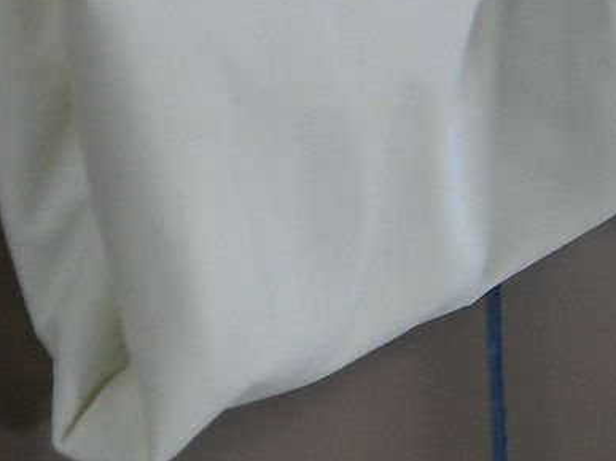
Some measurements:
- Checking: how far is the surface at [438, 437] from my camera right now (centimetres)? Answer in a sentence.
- The surface at [438, 437] lies at roughly 28 centimetres from the camera.
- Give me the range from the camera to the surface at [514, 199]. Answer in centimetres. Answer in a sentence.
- The camera sees the surface at [514, 199] at a depth of 32 centimetres.
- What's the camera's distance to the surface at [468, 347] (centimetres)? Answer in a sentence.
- From the lens, the surface at [468, 347] is about 30 centimetres away.
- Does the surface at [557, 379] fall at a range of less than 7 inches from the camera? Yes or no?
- no
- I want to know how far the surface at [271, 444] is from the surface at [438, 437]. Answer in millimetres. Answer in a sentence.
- The direct distance between the surface at [271, 444] and the surface at [438, 437] works out to 84 millimetres.
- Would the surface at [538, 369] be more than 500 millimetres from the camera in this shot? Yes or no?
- no
